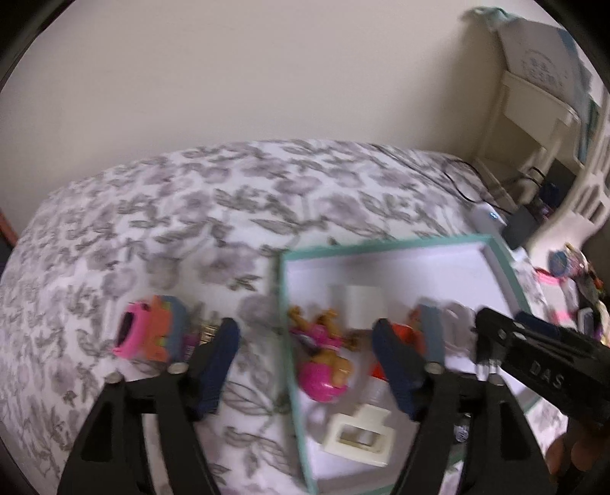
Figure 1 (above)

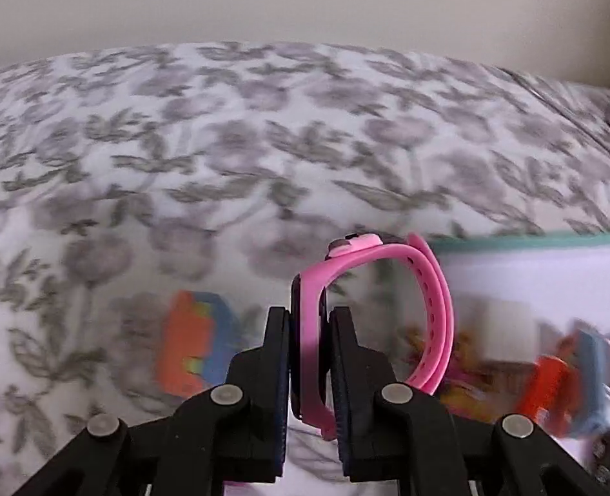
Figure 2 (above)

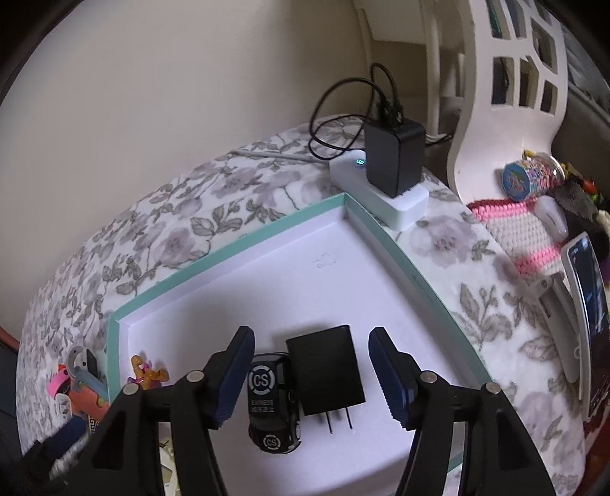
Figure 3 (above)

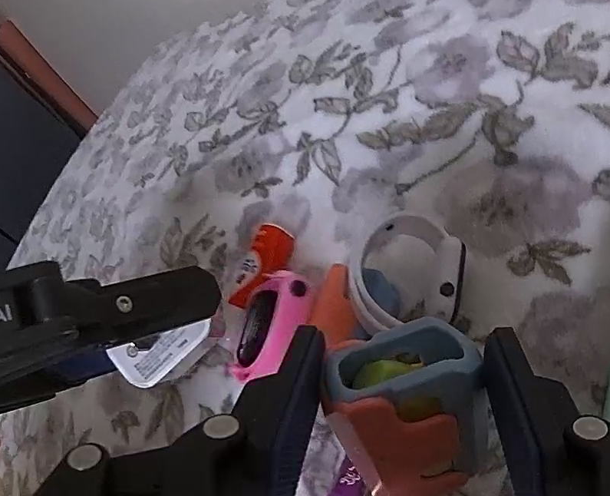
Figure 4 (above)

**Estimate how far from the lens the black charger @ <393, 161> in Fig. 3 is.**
16.6cm.

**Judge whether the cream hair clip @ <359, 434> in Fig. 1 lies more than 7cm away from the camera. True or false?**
True.

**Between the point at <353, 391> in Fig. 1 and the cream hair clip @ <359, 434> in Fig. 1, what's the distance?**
It comes to 4.1cm.

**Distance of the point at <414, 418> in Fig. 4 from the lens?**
Roughly 10.4cm from the viewpoint.

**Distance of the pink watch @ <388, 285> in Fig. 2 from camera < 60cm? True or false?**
True.

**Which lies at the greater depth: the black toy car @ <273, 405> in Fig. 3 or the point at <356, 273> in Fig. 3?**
The point at <356, 273> in Fig. 3 is further.

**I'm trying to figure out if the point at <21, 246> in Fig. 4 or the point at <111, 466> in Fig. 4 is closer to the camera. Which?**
The closer one is the point at <111, 466> in Fig. 4.

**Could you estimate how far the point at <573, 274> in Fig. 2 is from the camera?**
Depth: 26.5cm.

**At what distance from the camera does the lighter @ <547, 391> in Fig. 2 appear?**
I'd estimate 19.4cm.

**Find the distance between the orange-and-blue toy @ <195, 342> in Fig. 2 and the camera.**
Roughly 22.7cm from the viewpoint.

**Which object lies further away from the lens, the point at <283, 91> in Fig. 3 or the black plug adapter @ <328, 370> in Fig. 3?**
the point at <283, 91> in Fig. 3

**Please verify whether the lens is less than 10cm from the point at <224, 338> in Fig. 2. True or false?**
False.

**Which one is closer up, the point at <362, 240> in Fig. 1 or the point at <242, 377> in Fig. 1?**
The point at <242, 377> in Fig. 1, by the look of it.

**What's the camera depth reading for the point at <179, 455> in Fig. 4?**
About 7.5cm from the camera.

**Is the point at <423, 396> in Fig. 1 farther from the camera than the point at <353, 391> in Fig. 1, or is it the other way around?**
My answer is the point at <353, 391> in Fig. 1.

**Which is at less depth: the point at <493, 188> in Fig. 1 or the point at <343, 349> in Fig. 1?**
Should be the point at <343, 349> in Fig. 1.

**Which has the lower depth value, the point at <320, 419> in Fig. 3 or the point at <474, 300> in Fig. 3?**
The point at <320, 419> in Fig. 3 is closer to the camera.

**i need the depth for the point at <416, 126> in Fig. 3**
I'd estimate 15.0cm.

